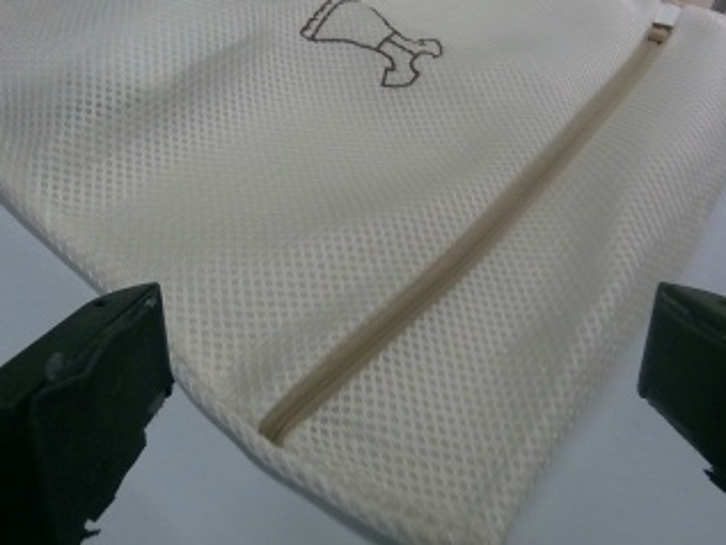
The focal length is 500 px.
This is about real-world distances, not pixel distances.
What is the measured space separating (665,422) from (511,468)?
0.07 m

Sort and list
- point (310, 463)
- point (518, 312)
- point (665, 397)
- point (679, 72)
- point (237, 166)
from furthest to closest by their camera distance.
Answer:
point (679, 72)
point (237, 166)
point (518, 312)
point (310, 463)
point (665, 397)

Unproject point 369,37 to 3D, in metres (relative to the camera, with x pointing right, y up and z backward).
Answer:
(0.004, 0.127, -0.269)

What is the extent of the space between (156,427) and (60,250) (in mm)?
83

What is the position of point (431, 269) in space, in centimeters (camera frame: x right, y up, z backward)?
(2.7, 0.1, -19.7)

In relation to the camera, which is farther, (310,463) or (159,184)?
(159,184)

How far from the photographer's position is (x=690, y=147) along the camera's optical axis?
250 millimetres

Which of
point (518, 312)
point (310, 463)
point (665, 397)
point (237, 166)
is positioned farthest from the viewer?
point (237, 166)

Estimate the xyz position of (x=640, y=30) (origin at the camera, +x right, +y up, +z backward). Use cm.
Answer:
(17.5, 15.3, -31.3)

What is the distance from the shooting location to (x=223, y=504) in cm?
15.2

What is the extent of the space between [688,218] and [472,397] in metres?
0.14

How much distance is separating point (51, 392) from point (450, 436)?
0.13 metres

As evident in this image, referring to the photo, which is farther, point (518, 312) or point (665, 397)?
point (518, 312)

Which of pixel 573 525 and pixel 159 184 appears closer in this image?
pixel 573 525

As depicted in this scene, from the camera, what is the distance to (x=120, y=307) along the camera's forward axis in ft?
0.26

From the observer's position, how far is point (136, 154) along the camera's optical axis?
0.719 feet

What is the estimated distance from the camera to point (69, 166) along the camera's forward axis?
20.6 centimetres

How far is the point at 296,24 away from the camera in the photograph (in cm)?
26.8

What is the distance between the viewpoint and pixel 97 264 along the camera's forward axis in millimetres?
190

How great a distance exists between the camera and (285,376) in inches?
6.60

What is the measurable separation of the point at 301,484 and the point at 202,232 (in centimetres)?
10.6

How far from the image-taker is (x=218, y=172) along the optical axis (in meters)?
0.22

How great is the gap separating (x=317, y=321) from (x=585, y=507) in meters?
0.11
